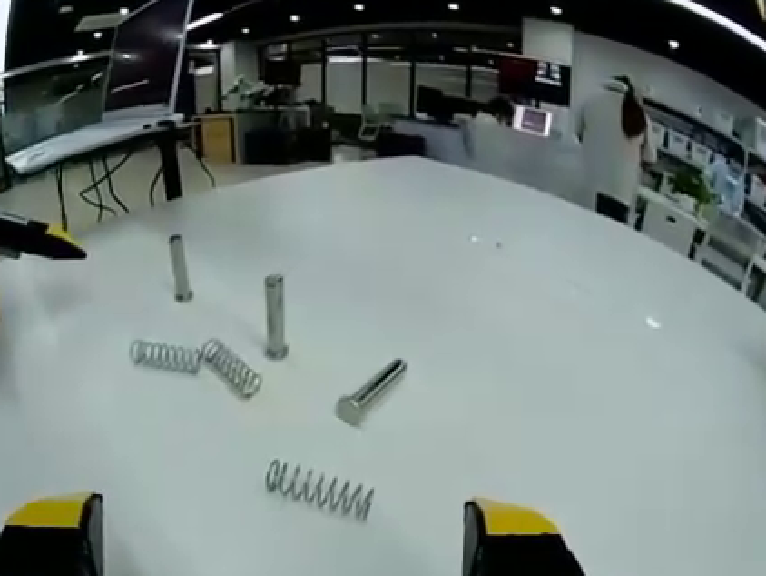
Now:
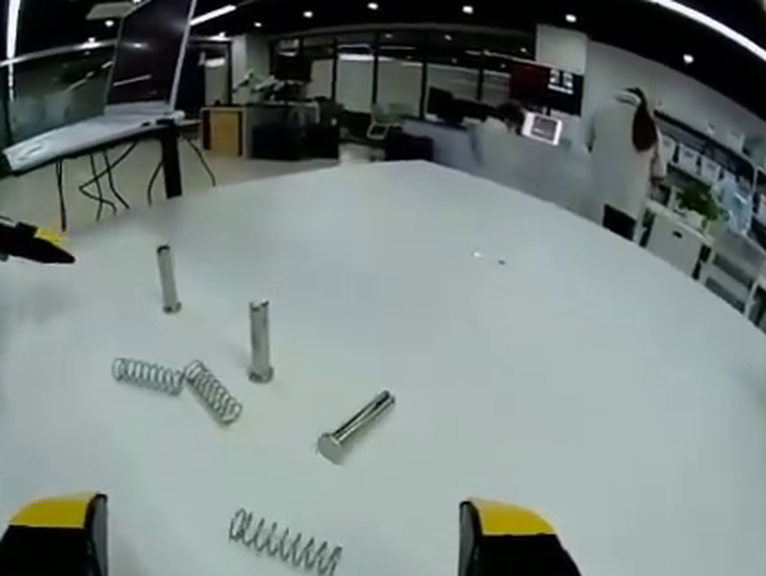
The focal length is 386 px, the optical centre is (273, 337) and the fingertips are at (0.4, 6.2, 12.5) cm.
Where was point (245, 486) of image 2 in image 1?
[269, 451]
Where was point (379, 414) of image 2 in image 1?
[394, 379]
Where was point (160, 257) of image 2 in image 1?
[172, 246]
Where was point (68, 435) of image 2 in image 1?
[88, 418]
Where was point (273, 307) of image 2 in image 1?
[286, 286]
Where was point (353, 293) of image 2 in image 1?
[357, 276]
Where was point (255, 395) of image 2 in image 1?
[271, 370]
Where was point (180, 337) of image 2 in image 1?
[193, 323]
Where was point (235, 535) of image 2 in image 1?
[272, 484]
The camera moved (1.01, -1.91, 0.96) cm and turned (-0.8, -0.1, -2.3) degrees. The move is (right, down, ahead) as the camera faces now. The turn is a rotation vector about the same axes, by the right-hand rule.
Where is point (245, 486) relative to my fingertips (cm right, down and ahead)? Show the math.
In image 1: (269, 451)
Lens distortion: too large to triangulate
Estimated depth: about 19.1 cm
Right of the camera: about -1.5 cm
Down from the camera: about 7.8 cm
Offset = (right, down, depth) - fingertips = (-1.5, 7.8, 19.1) - (0.4, 6.2, 12.5) = (-1.9, 1.6, 6.6) cm
If I closed now, would that point be between the fingertips? no
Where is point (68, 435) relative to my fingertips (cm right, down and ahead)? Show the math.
In image 1: (88, 418)
Lens distortion: too large to triangulate
Estimated depth: about 21.4 cm
Right of the camera: about -13.0 cm
Down from the camera: about 6.2 cm
Offset = (right, down, depth) - fingertips = (-13.0, 6.2, 21.4) - (0.4, 6.2, 12.5) = (-13.4, 0.0, 8.9) cm
If I closed now, would that point be between the fingertips? no
